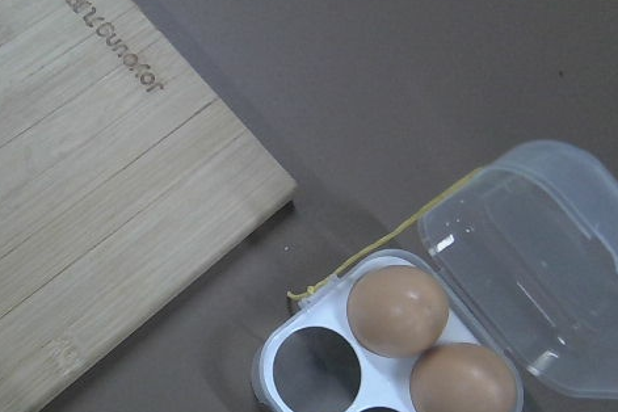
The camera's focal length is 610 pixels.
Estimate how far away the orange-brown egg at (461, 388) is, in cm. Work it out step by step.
True size ≈ 4.4 cm
Edge pixels: (412, 400), (513, 377)
Size in pixels = √((513 − 412)² + (400 − 377)²) = 104 px
Depth = focal length × true size / size in pixels = 610 × 4.4 / 104 = 25.8 cm
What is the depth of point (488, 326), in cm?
29.1
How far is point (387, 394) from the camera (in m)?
0.284
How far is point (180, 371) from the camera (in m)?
0.303
